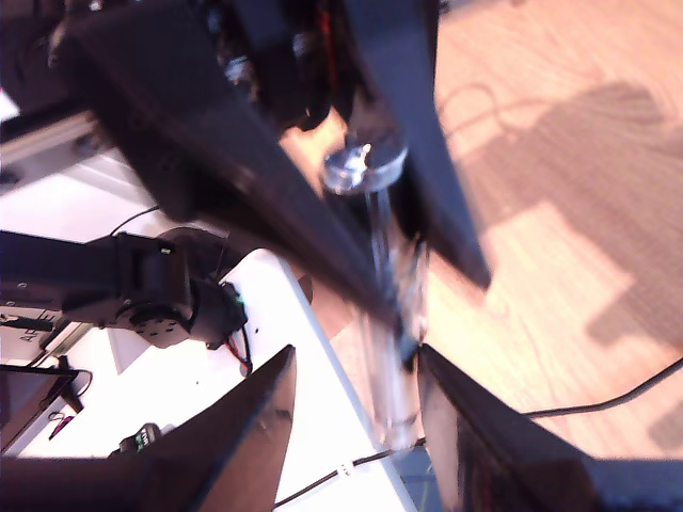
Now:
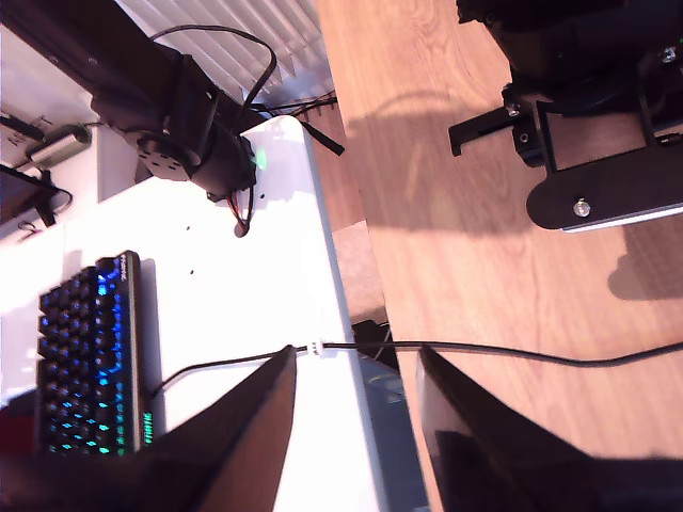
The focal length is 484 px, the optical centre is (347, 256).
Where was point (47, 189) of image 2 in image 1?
[66, 375]
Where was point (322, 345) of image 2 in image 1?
[352, 463]
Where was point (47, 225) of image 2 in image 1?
[76, 410]
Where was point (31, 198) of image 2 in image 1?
[54, 389]
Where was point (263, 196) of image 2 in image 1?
[257, 331]
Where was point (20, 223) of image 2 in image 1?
[50, 414]
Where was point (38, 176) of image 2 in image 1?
[56, 364]
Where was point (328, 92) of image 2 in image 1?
hidden
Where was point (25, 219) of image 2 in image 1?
[53, 409]
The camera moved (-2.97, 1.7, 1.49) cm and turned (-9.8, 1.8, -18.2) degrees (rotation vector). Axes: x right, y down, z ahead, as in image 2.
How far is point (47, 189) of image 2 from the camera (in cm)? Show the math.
Same point in image 1: (66, 375)
Lens distortion: small
With the camera's turn undone = (66, 375) rotated by (9.8, -1.8, 18.2) degrees = (38, 197)
Shift in x = 38 − 47 = -9 px, too small to triangulate
Depth ≈ 119.5 cm
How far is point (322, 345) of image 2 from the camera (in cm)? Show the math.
Same point in image 1: (352, 463)
Lens distortion: small
With the camera's turn undone = (352, 463) rotated by (9.8, -1.8, 18.2) degrees = (288, 362)
Shift in x = 288 − 322 = -34 px
Pixels from centre = 288 − 347 = -59 px
Depth = (focal length × move right − pixels from centre × move ahead) / shift = (484 × (-2.97) − (-59) × 1.49) / (-34) = (-1437.48 − (-87.91)) / (-34) = -1349.57 / (-34) = 39.7 cm
